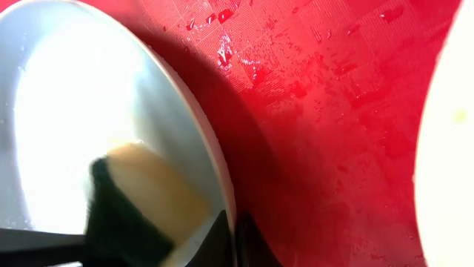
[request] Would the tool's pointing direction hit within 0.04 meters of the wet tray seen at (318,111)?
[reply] No.
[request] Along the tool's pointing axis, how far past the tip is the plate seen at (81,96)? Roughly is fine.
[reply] 2 inches.
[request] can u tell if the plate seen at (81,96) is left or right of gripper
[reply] Left.
